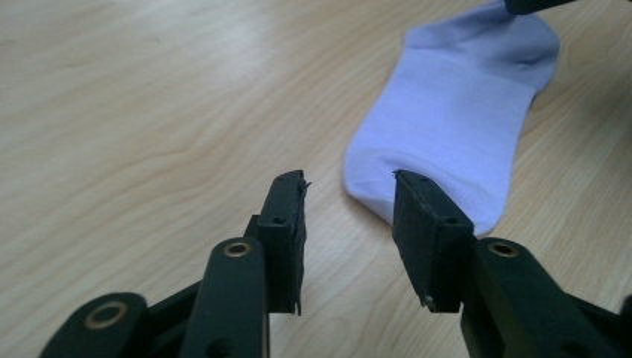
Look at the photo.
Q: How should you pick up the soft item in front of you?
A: Pinch a fold of the fabric gently between your fingers and lift it slowly so it doesn't slip or snag.
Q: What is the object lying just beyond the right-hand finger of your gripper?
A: A sock
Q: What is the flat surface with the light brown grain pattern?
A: It looks like a wooden or wood-effect tabletop or floor.
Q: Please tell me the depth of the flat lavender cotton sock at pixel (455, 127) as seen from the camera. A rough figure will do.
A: approximately 182 mm
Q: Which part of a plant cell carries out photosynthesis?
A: The chloroplast
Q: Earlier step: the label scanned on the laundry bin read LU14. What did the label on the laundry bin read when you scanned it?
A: The laundry bin's label read LU14.
